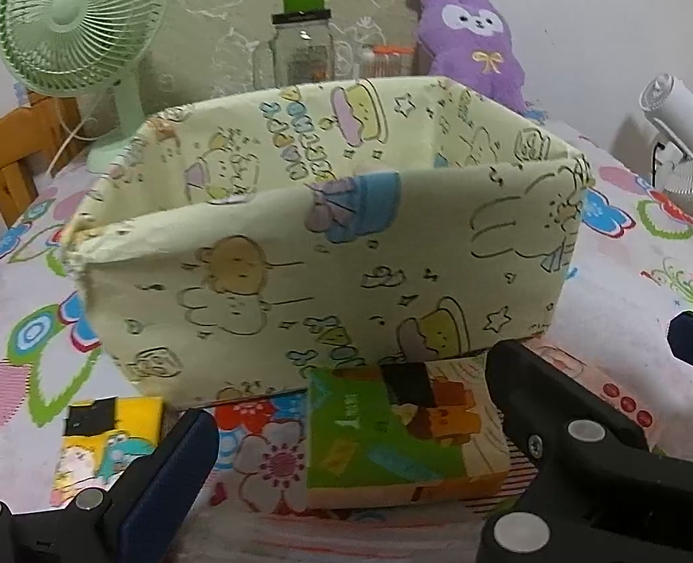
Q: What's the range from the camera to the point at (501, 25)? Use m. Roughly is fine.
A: ~0.47m
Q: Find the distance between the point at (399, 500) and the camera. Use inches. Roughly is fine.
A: ~5in
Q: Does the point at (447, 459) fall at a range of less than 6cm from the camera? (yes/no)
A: no
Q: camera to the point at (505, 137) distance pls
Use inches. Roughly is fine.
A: ~7in
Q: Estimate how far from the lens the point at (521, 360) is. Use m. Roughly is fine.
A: ~0.09m
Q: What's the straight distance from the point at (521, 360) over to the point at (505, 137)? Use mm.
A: ~134mm
